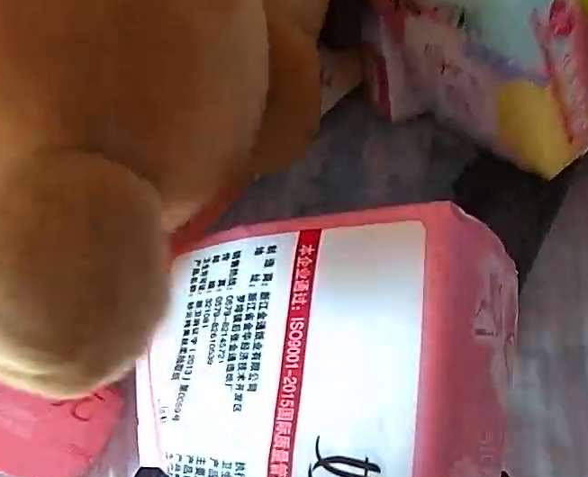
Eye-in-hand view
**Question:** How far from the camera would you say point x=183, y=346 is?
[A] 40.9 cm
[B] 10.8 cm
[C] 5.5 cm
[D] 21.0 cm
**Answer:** B

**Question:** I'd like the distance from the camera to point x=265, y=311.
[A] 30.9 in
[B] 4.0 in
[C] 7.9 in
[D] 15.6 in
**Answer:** B

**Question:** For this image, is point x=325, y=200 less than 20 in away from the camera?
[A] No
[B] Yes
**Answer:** B

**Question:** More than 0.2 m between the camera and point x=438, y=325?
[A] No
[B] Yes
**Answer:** A

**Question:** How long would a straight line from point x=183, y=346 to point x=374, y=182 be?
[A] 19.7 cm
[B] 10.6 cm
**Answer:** B

